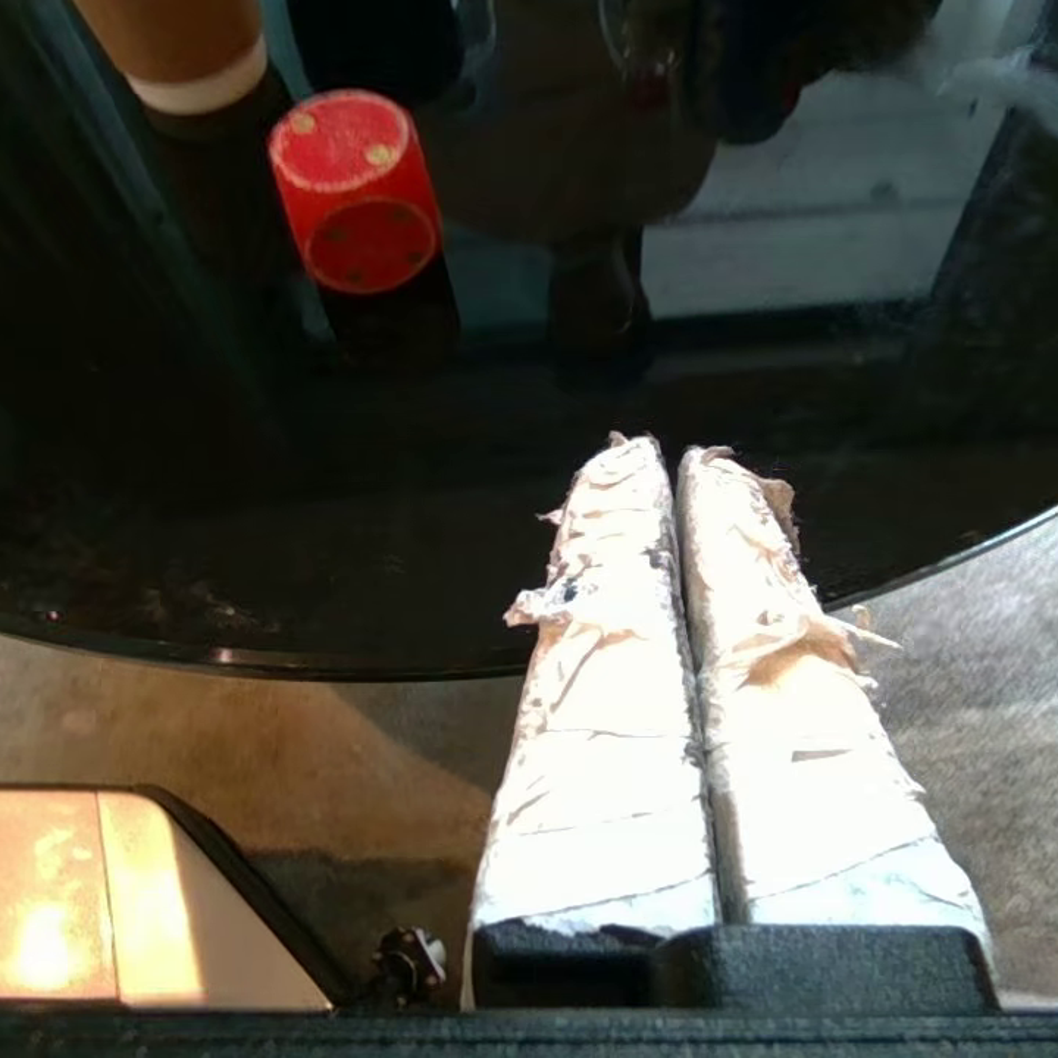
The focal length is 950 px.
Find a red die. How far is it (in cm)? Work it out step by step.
Location: (353, 193)
Endpoints: (285, 214), (429, 171)
Span in pixels = √((429 − 285)² + (214 − 171)²) = 150 px
Actual span ≈ 4.7 cm
Depth = focal length × actual span / span in pixels = 950 × 4.7 / 150 = 29.8 cm
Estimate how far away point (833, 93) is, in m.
0.380
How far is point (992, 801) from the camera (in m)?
0.676
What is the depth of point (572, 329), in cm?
33.0
